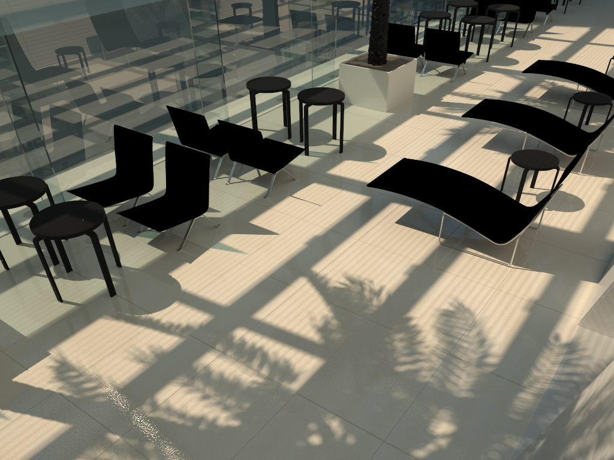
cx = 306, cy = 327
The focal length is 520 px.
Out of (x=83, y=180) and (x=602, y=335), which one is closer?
(x=602, y=335)

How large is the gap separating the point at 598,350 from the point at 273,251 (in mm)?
3354

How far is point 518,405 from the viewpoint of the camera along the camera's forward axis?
414 cm

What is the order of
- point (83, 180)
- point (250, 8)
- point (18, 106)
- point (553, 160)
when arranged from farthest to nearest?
1. point (250, 8)
2. point (83, 180)
3. point (553, 160)
4. point (18, 106)

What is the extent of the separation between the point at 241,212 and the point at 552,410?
421 cm

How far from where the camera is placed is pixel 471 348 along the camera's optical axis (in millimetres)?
4631

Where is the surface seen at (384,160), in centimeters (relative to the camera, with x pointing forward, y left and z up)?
(760, -113, 243)

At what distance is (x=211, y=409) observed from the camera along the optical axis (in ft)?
13.7

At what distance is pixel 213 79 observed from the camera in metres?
7.48

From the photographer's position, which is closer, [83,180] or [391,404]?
[391,404]

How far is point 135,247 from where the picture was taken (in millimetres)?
5956

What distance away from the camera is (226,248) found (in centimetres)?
592

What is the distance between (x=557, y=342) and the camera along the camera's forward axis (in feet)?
15.3

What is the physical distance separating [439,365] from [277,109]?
21.5 feet

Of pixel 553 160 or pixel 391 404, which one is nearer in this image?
pixel 391 404

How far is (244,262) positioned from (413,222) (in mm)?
2113

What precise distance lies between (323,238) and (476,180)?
1.94 m

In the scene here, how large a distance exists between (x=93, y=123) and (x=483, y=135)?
5720 millimetres

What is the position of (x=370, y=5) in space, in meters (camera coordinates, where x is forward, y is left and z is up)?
(10.40, -1.26, 6.41)

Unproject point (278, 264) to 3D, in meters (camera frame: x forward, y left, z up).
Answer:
(5.66, 0.31, 0.68)

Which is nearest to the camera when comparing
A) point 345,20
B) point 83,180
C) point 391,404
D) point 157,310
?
point 391,404

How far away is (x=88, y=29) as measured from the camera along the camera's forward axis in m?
6.07

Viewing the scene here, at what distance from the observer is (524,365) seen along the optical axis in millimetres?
4464
